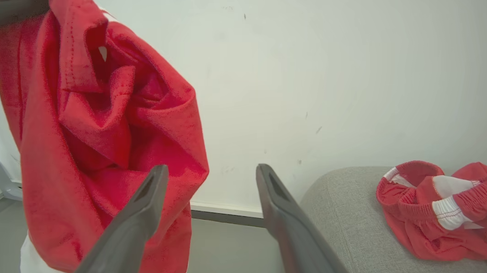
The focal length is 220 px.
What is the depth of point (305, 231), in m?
0.071
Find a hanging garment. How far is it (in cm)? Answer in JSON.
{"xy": [101, 134], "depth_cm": 12.7}
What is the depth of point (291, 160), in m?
0.577
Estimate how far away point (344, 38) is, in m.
0.425
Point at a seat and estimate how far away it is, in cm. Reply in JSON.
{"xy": [352, 244], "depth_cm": 28.2}
